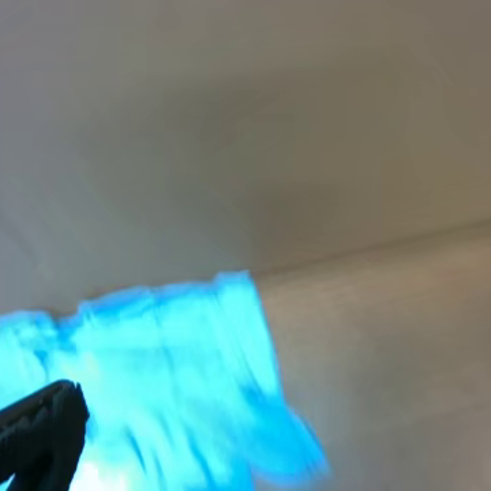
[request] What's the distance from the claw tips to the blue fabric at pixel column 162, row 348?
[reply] The blue fabric at pixel column 162, row 348 is 13.4 in away.
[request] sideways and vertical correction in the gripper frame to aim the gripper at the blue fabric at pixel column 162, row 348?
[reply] It's 4.7 in to the left and 7.4 in down in the gripper's frame.
